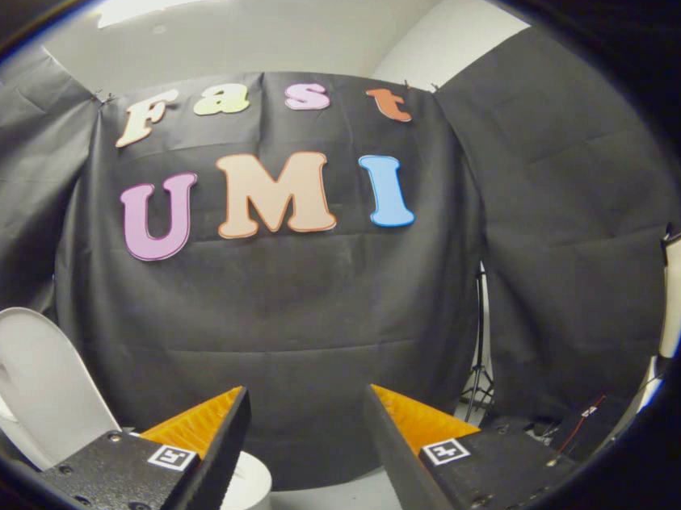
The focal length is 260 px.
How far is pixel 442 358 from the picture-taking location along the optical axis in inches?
31.59

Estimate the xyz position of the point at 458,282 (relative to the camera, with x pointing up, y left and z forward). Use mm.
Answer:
(-104, -429, 870)

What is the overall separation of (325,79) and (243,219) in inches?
37.51

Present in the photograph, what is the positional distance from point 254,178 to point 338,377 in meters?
0.725

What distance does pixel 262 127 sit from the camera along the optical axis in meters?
0.817

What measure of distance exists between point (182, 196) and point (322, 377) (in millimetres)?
752

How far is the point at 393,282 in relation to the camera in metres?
0.769

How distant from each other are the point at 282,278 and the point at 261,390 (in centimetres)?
36.5

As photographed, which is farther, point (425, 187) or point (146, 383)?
point (425, 187)

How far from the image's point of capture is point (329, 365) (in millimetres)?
658

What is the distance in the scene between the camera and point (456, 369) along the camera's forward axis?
2.792ft

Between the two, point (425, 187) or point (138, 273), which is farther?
point (425, 187)

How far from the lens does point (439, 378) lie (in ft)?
2.614

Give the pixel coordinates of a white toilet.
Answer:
(247, 501)

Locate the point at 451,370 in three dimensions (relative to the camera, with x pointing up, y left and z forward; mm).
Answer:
(-490, -437, 832)

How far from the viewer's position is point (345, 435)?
615 mm

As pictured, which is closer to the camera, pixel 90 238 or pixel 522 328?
pixel 90 238

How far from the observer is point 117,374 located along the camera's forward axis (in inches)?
19.05
